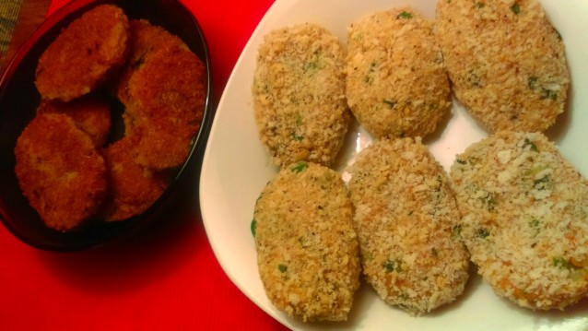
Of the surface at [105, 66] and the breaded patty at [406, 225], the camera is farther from the surface at [105, 66].
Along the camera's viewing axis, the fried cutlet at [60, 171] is 461 mm out.
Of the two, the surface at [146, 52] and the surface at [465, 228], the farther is the surface at [146, 52].
